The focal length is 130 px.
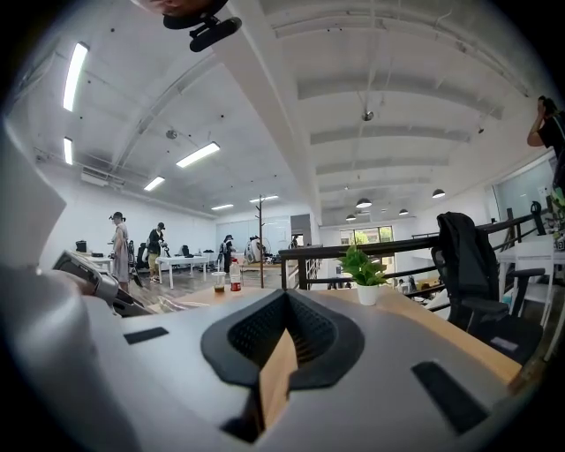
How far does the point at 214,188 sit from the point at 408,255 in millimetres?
8076

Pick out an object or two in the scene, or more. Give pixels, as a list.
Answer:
- black office chair (468, 266)

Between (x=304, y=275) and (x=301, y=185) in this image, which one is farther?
(x=301, y=185)

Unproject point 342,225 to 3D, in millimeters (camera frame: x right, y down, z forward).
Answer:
(2435, 56, 5443)

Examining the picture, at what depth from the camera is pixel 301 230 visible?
211.24 inches

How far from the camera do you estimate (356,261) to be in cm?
53.7

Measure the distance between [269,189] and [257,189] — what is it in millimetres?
525

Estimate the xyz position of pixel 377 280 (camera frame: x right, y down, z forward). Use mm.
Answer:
(377, 231, 465)

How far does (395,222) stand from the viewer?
484.2cm

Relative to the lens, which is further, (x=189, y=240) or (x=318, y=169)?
(x=189, y=240)

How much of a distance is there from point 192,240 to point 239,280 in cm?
605.9

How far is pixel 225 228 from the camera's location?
236.09 inches

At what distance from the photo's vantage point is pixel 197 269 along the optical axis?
4.567 meters

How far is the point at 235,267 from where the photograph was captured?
72.9cm

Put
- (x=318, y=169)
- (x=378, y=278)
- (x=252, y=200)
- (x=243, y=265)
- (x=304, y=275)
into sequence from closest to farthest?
1. (x=378, y=278)
2. (x=304, y=275)
3. (x=243, y=265)
4. (x=318, y=169)
5. (x=252, y=200)

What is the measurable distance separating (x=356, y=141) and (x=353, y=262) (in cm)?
358.5

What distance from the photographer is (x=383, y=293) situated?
0.542 metres

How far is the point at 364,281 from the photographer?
1.607 feet
